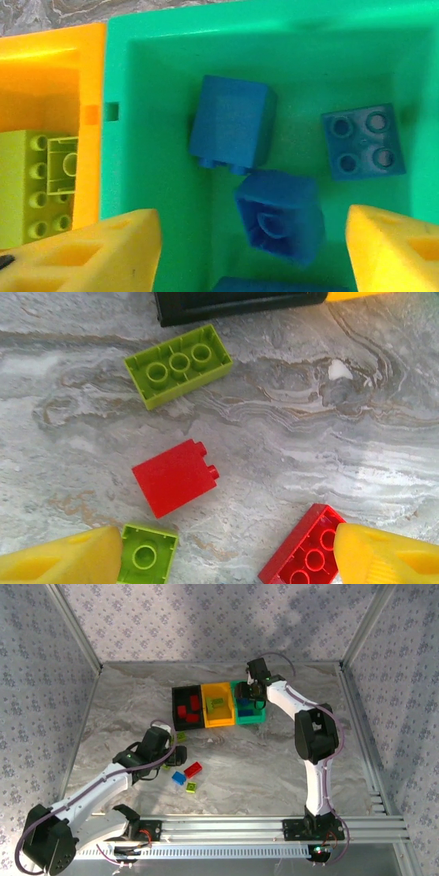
Up/down (gripper camera) from the gripper's centerline to the green bin @ [297, 35]: up
the yellow bin @ [44, 66] lateral side relative to the gripper: left
fingers to the yellow bin @ [44, 66] forward along the gripper's axis: 0.07 m
